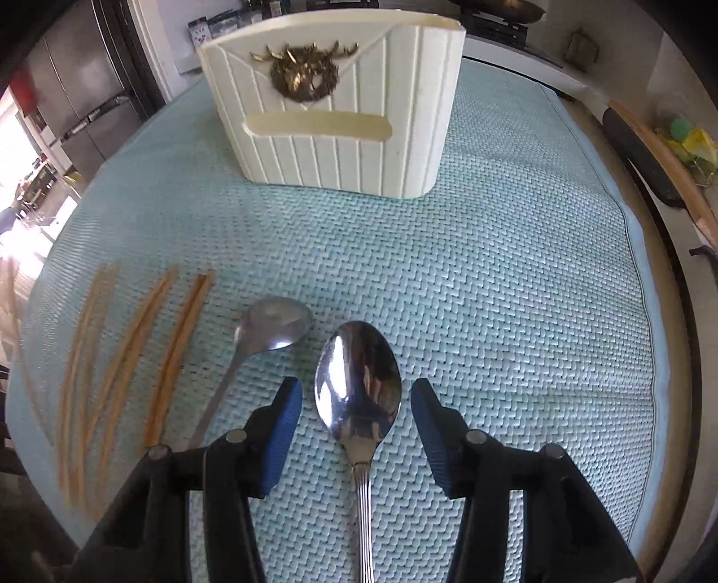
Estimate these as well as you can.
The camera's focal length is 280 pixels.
viewer distance to the cream utensil holder at <332, 103> = 5 inches
the shiny spoon at <357, 385> observed depth = 5 inches
spatial distance the shiny spoon at <357, 385> to the cream utensil holder at <332, 103> = 6 inches
point <497, 284> depth from viewpoint = 6 inches
